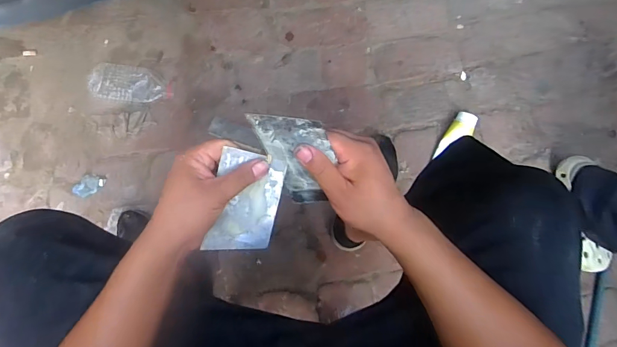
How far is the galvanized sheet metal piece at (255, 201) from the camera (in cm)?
43.4
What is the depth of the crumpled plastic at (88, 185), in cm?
92.9
